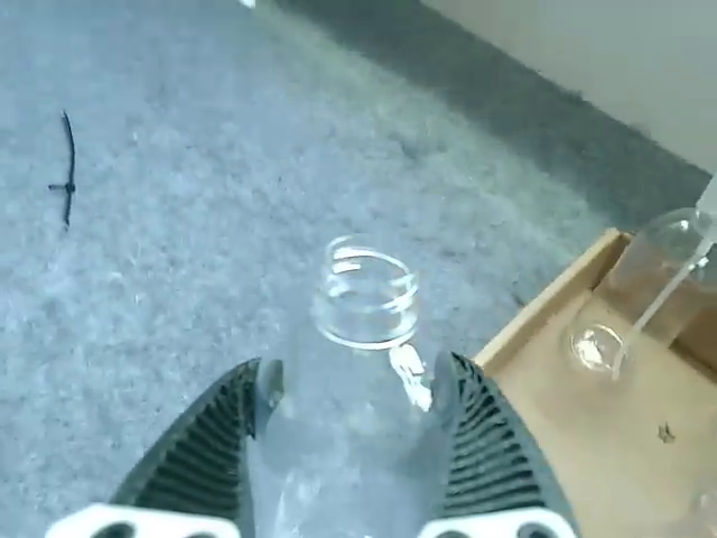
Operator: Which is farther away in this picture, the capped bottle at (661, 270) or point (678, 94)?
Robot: Point (678, 94).
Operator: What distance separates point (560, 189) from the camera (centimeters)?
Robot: Approximately 36.1 cm.
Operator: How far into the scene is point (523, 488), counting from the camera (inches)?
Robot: Approximately 3.2 in.
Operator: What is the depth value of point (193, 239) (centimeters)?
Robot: Approximately 29.5 cm.
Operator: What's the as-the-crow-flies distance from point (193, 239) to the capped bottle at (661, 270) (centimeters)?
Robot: Approximately 24.2 cm.
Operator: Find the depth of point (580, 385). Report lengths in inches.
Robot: Approximately 10.3 in.
